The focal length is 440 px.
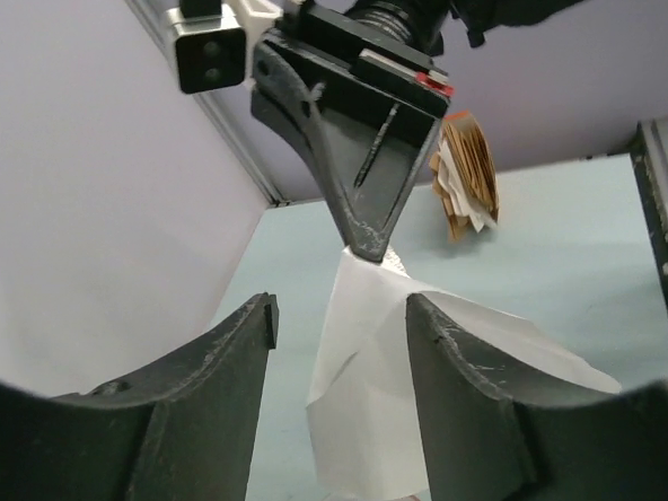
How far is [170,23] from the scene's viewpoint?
23.9 cm

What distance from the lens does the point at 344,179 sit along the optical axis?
211 millimetres

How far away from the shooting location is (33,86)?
0.602 metres

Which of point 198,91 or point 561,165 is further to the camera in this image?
point 561,165

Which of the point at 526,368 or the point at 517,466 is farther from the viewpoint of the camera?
the point at 526,368

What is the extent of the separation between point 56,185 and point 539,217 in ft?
2.309

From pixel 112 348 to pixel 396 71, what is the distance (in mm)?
620

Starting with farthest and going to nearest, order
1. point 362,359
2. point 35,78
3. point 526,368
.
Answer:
point 35,78
point 362,359
point 526,368

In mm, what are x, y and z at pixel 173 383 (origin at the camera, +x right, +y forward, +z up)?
(-29, 79, -24)

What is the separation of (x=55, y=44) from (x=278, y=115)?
1.898ft

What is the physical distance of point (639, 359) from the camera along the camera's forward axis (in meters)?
0.478

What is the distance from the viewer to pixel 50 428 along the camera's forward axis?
0.045 metres

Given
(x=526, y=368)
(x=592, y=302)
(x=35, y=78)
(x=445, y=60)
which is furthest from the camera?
(x=445, y=60)

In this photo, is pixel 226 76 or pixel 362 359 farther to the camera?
pixel 226 76

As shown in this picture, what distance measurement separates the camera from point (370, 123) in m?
0.228

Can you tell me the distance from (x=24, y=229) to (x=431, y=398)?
0.632m

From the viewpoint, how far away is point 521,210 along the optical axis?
0.690 metres

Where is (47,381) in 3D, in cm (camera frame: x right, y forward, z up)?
(-37.4, 57.9, -17.2)

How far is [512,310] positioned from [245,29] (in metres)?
0.485

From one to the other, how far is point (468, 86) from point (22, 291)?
0.722 m

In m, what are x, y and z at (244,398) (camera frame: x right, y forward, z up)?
(-0.023, 0.114, -0.038)

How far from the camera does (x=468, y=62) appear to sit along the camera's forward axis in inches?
27.56

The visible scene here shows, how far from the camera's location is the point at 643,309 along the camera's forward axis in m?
0.511
